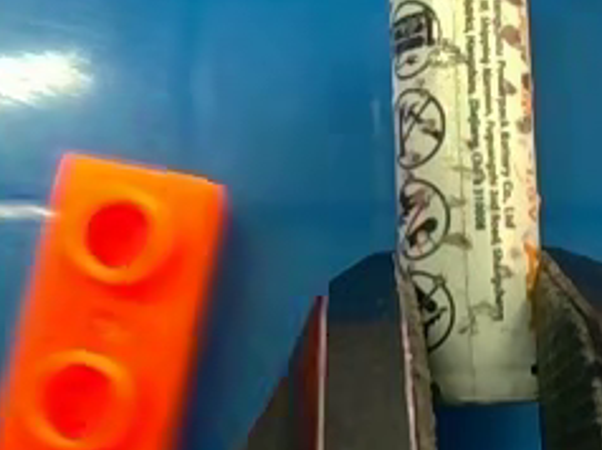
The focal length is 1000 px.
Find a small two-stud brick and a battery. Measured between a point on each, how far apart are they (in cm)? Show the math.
Small two-stud brick: pixel (94, 327), depth ≈ 9.4 cm
Battery: pixel (464, 152), depth ≈ 9.4 cm
Gap in the image plane ≈ 3.9 cm
Depth gap = 9.4 - 9.4 = 0.0 cm
Distance = sqrt(gap in the image plane^2 + depth gap^2) = sqrt(3.9^2 + 0.0^2) = 3.9 cm
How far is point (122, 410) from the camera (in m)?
0.09
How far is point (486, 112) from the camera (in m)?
0.10
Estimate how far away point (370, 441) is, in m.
0.07
